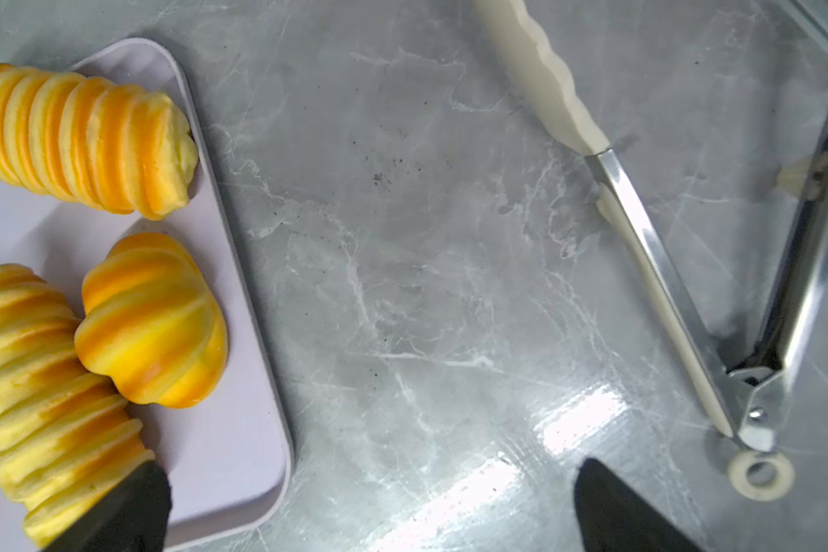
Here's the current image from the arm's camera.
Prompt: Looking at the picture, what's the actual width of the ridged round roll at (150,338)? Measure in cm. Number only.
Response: 8.5

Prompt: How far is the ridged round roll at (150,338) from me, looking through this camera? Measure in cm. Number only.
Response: 20.0

